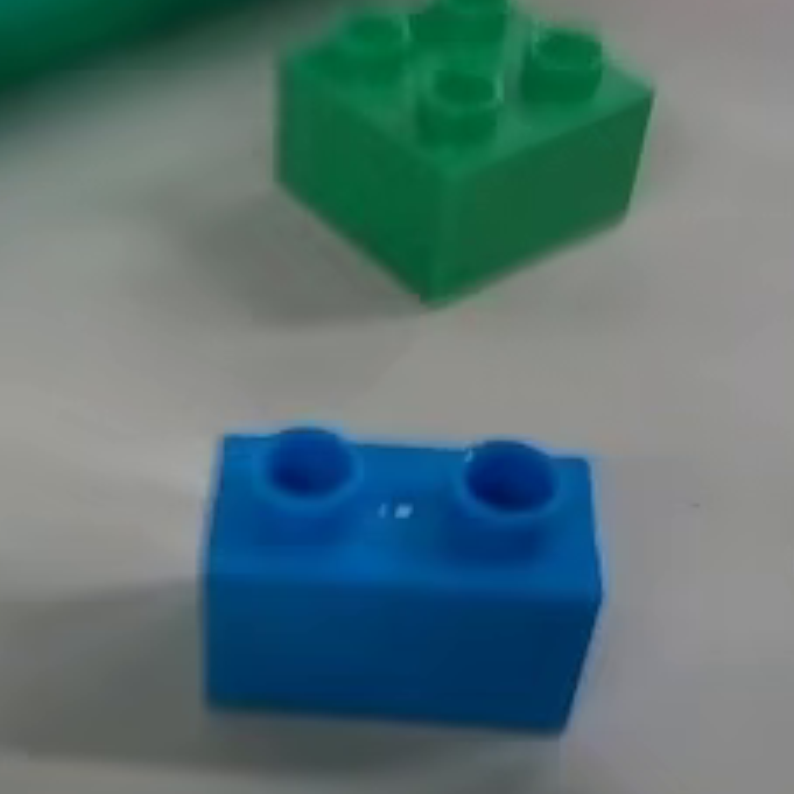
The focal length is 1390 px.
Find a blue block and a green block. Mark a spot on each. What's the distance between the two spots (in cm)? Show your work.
Blue block: pixel (386, 582), depth ≈ 10.8 cm
Green block: pixel (456, 131), depth ≈ 15.2 cm
Difference in the image plane ≈ 4.8 cm
Depth difference = 15.2 - 10.8 = 4.4 cm
Distance = √(difference in the image plane² + depth difference²) = √(4.8² + 4.4²) = 6.5 cm
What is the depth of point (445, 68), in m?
0.158
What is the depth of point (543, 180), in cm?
15.9
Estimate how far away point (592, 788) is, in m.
0.114
